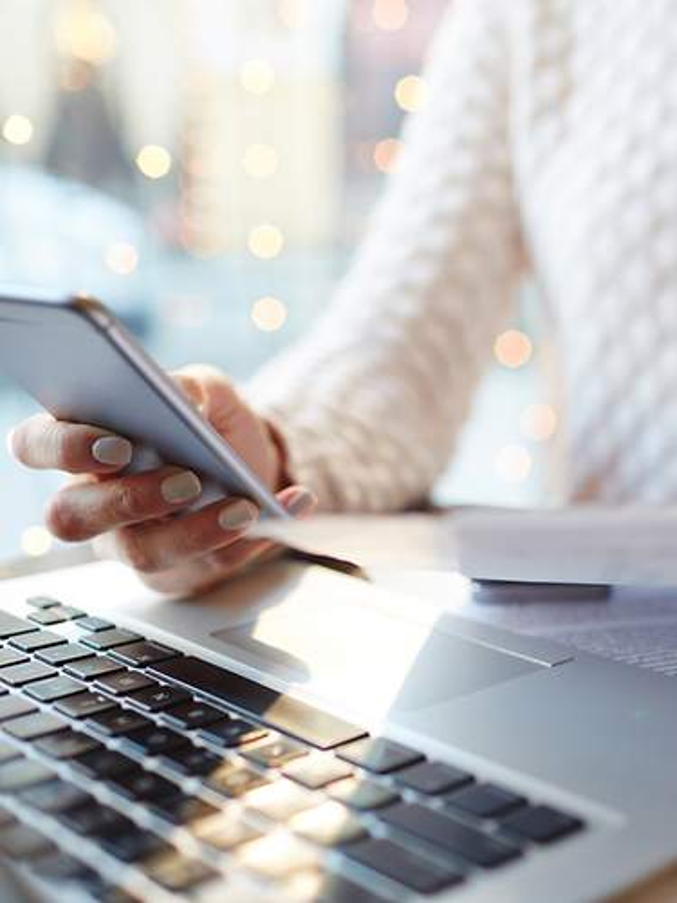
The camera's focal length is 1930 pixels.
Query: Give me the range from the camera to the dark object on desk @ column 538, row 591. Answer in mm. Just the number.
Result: 890
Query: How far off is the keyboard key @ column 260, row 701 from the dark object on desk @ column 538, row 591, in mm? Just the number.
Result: 215
